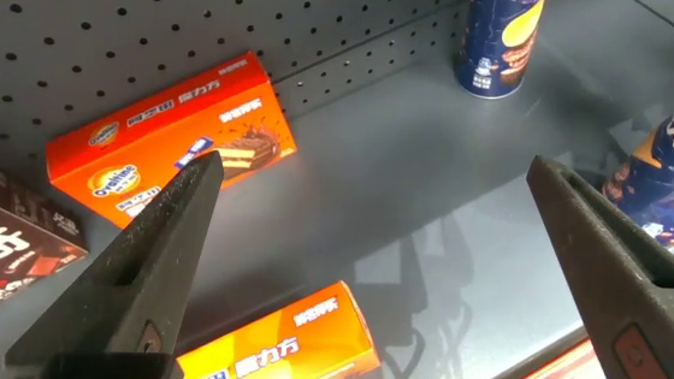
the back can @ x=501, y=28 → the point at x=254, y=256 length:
0.274 metres
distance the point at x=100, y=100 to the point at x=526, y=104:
0.370 metres
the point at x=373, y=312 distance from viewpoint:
0.305 metres
